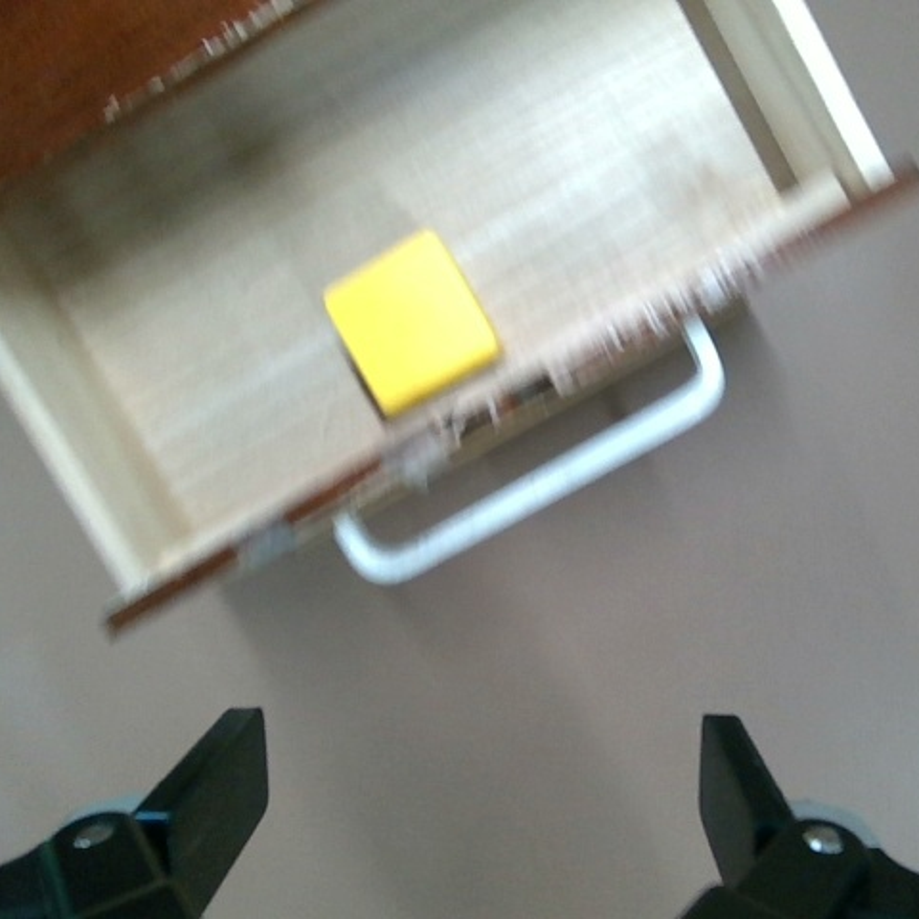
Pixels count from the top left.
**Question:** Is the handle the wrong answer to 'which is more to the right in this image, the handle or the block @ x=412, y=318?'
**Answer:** no

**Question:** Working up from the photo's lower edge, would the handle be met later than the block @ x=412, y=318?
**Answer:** no

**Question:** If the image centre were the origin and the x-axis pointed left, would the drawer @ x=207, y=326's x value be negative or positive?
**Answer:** positive

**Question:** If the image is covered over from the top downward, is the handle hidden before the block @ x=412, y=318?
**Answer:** no

